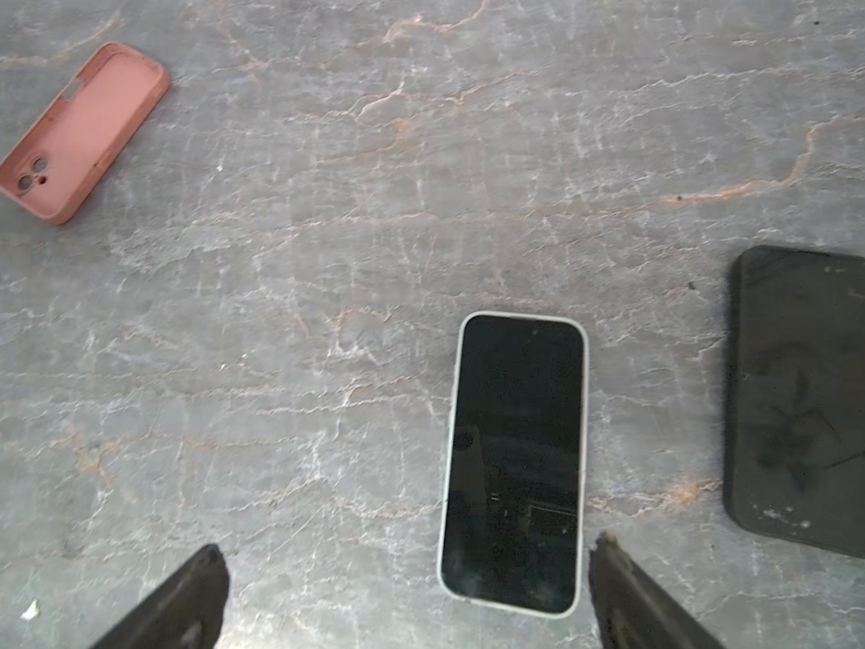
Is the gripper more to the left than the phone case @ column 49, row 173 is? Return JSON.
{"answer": false}

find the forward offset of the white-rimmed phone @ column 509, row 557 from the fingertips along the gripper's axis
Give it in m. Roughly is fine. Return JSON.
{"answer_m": 0.08}

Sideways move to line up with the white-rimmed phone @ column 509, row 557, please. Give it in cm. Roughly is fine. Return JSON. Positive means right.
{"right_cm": 6}

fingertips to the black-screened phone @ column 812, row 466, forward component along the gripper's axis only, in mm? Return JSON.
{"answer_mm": 93}

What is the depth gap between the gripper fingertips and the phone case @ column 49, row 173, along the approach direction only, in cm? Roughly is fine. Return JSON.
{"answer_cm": 29}

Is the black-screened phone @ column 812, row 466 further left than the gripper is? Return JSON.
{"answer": false}

